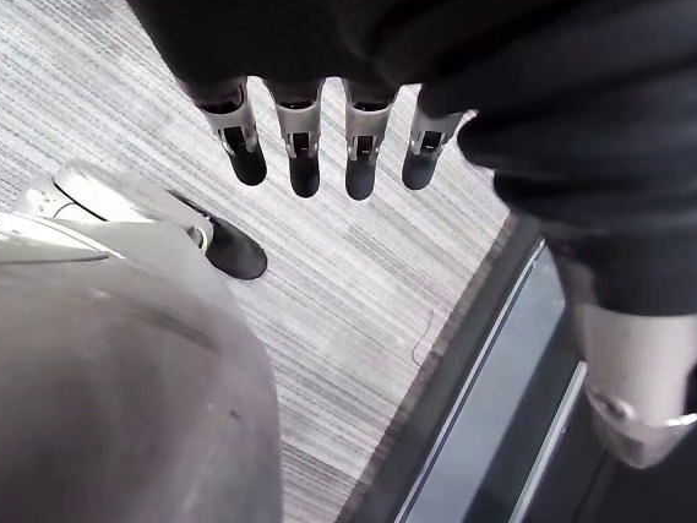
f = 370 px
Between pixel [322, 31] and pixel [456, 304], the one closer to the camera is pixel [322, 31].
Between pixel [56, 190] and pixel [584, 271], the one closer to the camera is pixel [584, 271].
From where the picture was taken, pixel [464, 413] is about 0.57 metres away.
